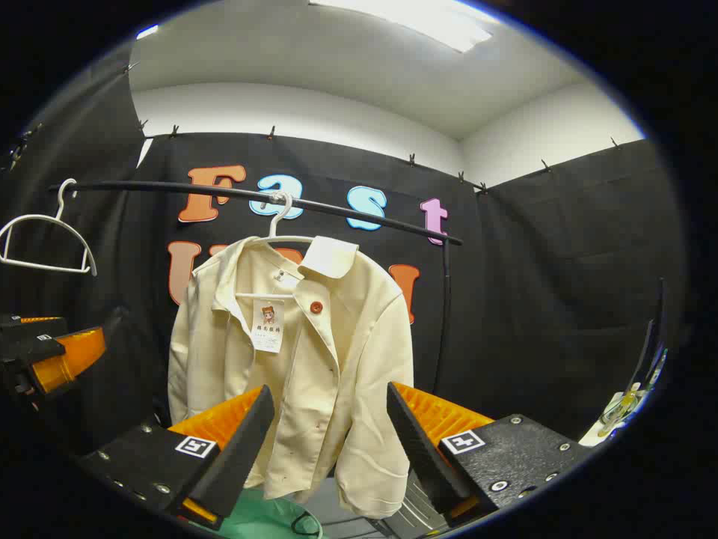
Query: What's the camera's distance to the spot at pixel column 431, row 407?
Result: Approx. 10.8 centimetres.
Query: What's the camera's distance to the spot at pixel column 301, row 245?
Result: Approx. 104.4 centimetres.
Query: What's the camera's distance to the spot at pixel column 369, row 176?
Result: Approx. 120.0 centimetres.
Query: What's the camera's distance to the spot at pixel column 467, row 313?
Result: Approx. 129.0 centimetres.
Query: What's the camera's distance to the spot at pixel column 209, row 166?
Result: Approx. 90.9 centimetres.
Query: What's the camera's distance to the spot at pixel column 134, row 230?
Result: Approx. 68.9 centimetres.
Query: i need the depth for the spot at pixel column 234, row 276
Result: Approx. 34.8 centimetres.
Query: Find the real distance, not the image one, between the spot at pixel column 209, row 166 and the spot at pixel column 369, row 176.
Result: Approx. 82.9 centimetres.
